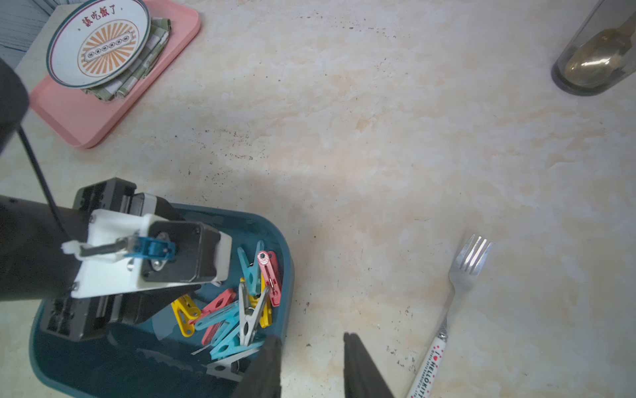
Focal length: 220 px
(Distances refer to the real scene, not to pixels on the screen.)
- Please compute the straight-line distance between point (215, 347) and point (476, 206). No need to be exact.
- roughly 302 mm
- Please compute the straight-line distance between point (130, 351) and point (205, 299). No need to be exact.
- Roughly 92 mm.
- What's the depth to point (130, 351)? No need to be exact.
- That's 243 mm.
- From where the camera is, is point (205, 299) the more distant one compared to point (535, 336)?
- yes
